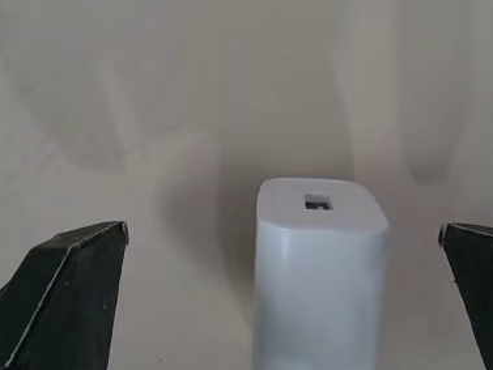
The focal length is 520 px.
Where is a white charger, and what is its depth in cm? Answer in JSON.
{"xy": [321, 228], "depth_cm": 9.0}
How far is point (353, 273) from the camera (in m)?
0.09
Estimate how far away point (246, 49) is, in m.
0.11
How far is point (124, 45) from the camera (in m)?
0.11
